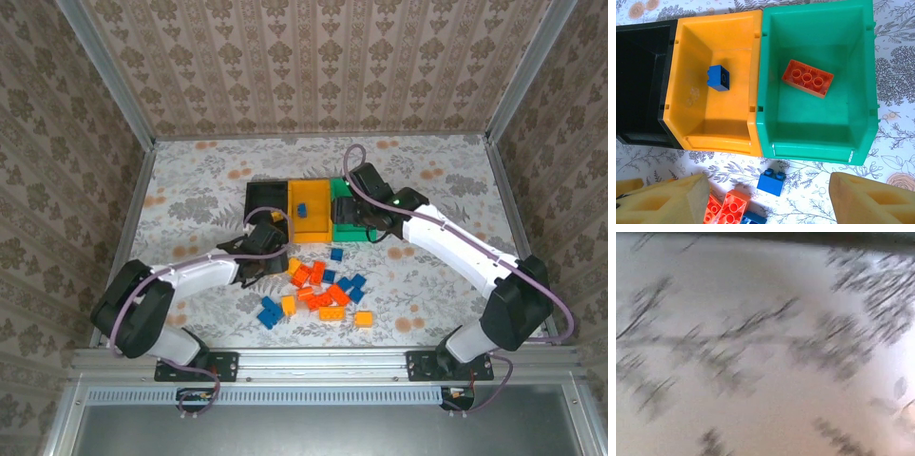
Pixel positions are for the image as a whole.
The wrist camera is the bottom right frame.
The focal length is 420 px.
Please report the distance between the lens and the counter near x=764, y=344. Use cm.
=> 11.0cm
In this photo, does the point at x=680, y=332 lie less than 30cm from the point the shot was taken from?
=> yes
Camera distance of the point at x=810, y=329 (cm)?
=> 11.1cm
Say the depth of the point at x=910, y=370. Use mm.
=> 113mm
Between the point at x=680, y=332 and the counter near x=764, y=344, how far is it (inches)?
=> 0.8in
